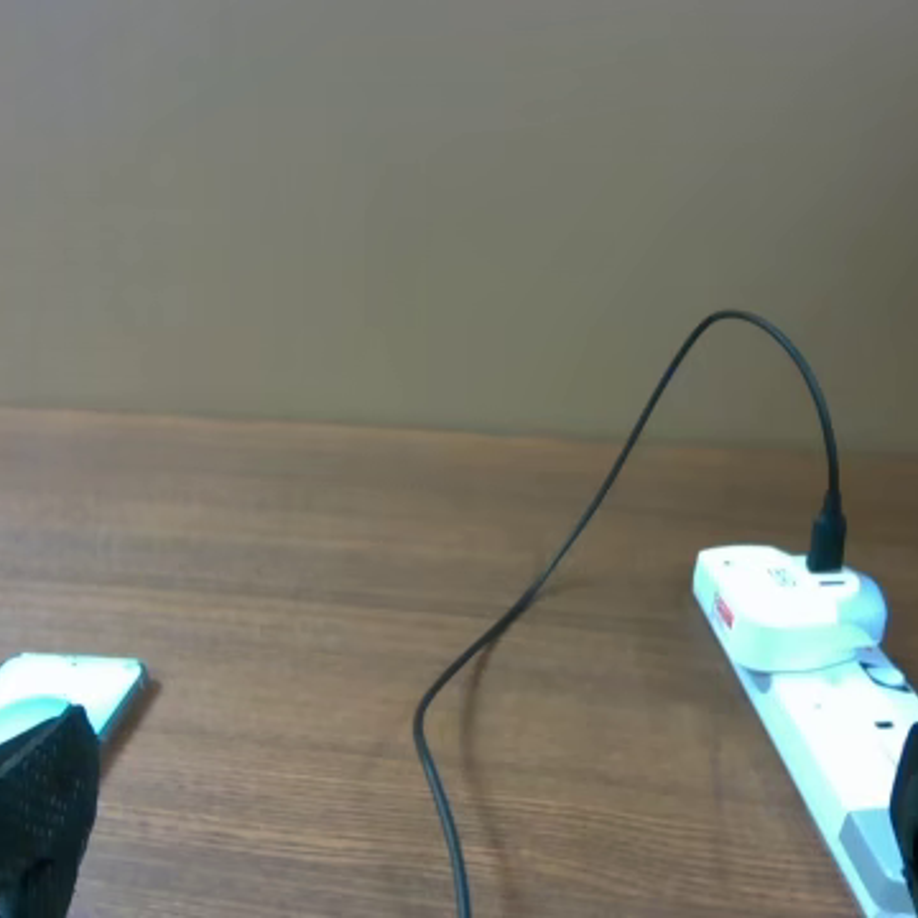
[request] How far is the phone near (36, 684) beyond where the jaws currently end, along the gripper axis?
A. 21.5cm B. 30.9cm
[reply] A
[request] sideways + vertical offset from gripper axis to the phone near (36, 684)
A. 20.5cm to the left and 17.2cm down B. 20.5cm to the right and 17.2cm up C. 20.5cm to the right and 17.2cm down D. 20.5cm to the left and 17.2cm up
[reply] A
